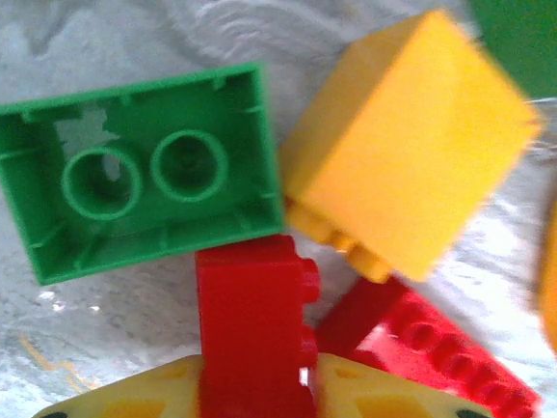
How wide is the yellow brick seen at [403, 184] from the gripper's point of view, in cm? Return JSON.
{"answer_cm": 4}
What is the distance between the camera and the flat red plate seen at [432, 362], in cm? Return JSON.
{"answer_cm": 10}
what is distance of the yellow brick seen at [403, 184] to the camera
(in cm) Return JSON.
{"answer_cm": 7}
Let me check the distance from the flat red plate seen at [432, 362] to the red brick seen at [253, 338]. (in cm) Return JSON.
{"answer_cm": 5}
